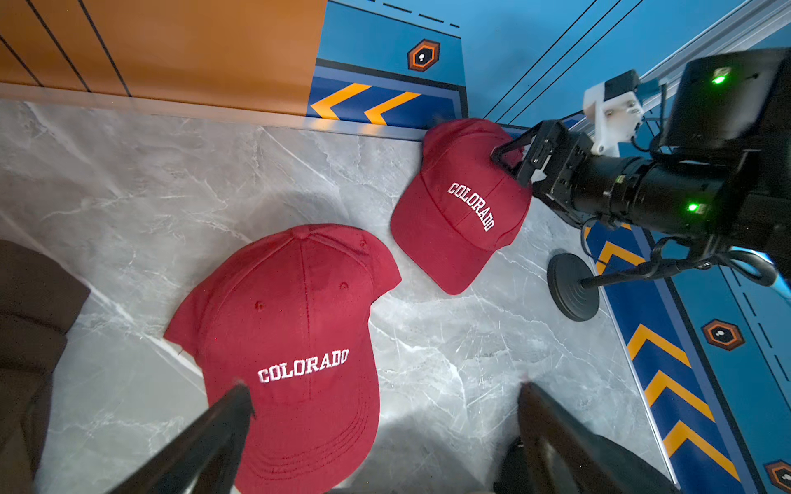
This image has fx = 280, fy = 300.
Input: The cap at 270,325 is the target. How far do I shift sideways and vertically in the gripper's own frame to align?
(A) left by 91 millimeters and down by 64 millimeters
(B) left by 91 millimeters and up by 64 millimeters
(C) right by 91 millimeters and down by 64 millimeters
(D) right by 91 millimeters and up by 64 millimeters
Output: (A) left by 91 millimeters and down by 64 millimeters
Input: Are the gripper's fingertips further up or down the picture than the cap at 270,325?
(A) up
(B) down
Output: (B) down
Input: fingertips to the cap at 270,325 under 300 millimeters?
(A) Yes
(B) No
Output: (A) Yes
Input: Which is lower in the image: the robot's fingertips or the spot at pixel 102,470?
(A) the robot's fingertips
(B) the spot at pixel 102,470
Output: (B) the spot at pixel 102,470
